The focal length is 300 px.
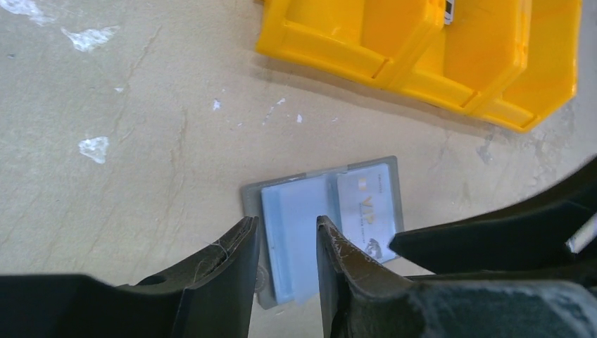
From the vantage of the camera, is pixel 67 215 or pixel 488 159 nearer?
pixel 67 215

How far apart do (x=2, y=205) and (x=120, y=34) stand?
0.12 meters

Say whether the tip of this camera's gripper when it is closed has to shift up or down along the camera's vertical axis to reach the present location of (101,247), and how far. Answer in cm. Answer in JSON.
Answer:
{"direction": "down", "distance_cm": 2.4}

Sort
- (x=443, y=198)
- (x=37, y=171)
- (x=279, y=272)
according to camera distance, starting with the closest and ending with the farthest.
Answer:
(x=37, y=171) → (x=279, y=272) → (x=443, y=198)

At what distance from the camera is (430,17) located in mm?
224

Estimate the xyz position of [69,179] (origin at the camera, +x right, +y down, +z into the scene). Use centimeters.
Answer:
(-14.6, 0.5, 18.7)

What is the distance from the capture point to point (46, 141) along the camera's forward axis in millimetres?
181

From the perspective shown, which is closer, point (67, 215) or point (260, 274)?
point (67, 215)

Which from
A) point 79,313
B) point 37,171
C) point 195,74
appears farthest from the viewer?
point 195,74

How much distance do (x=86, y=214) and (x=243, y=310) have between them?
0.14m

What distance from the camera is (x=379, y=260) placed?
28.8 cm

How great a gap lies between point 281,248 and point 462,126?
0.27 m

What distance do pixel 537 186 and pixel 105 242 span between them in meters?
0.55

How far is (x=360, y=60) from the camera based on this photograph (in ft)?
0.79

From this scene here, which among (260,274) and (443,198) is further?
(443,198)

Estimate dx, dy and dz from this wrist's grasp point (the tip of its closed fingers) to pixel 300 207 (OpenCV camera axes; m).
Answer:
(0.006, 0.004, 0.103)

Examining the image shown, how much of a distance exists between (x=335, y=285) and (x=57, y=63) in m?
0.21

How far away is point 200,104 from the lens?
0.732 feet

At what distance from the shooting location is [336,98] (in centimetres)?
27.9

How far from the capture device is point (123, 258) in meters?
0.20

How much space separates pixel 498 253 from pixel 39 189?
0.27m

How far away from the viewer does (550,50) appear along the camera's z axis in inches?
13.66

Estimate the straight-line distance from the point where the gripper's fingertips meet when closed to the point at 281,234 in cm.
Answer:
9.8

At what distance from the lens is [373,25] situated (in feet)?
0.90

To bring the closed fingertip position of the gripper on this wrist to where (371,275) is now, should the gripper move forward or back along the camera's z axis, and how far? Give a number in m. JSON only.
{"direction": "back", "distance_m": 0.072}

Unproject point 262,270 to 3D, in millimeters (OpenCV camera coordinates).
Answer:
(-32, 79, 241)

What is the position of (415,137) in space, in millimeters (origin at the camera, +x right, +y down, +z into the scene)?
(123, -37, 329)
